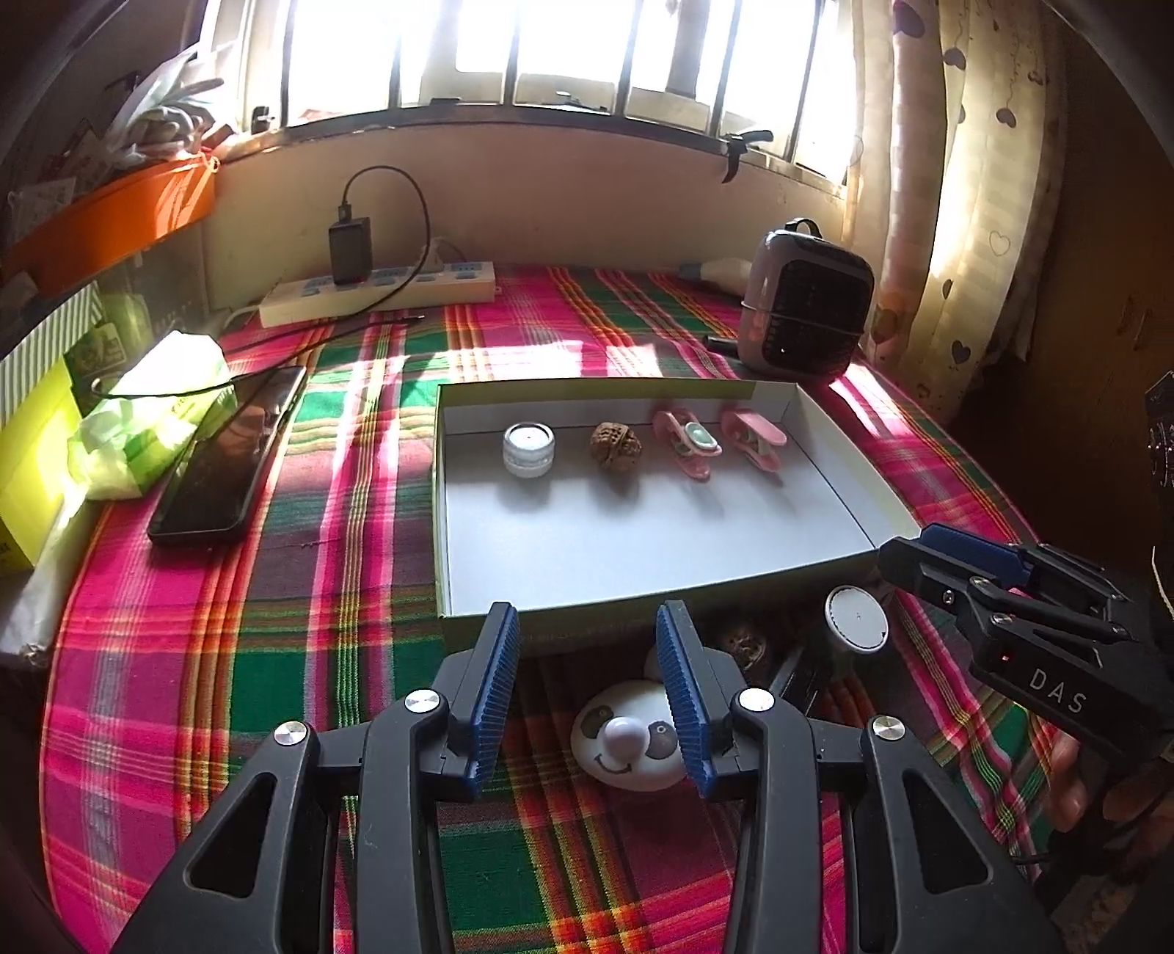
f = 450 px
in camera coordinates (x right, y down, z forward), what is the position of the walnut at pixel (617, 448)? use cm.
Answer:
(1.6, -2.6, 23.1)
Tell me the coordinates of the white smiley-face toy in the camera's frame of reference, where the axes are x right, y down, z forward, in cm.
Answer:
(1.1, 7.4, 12.6)
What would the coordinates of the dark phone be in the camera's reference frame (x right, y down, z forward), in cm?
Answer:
(-22.0, -0.2, 19.7)
